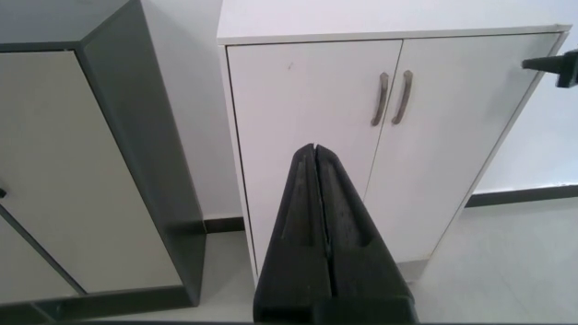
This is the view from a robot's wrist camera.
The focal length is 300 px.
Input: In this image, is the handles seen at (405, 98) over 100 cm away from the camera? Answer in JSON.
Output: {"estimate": false}
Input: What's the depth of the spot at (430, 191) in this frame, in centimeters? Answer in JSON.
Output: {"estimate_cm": 69}
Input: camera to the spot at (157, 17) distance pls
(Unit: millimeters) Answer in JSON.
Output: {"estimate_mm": 635}
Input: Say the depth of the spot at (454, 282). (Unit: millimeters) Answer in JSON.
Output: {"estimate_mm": 967}
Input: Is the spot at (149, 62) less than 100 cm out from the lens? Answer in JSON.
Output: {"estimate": true}
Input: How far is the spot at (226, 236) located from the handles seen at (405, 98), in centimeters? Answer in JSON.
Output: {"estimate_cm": 80}
